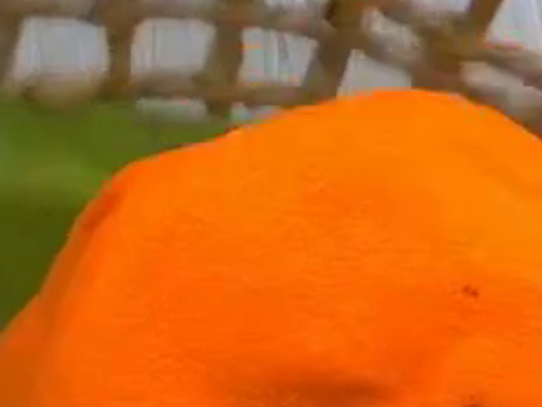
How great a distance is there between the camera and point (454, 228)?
69 millimetres

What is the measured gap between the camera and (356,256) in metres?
0.07

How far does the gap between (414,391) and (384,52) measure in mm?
104

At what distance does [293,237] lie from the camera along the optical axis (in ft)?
0.23

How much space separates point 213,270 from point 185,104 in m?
0.10

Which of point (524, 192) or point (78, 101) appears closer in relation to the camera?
point (524, 192)

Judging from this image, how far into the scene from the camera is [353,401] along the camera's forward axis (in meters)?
0.07

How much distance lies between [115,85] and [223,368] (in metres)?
0.11

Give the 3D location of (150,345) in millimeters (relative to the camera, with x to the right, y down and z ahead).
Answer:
(-11, 13, 68)

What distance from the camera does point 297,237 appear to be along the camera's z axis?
69mm

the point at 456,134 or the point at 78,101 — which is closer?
the point at 456,134

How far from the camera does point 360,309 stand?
6.8 centimetres

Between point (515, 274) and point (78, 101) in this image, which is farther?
point (78, 101)

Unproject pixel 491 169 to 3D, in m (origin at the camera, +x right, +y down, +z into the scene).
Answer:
(0.021, -0.003, 0.073)

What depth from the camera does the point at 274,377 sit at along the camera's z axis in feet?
0.22

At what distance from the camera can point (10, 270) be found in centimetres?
15.4

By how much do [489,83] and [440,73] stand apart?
0.01 m

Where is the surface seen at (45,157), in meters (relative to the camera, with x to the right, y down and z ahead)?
(-0.045, -0.009, 0.151)

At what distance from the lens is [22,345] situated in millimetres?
75
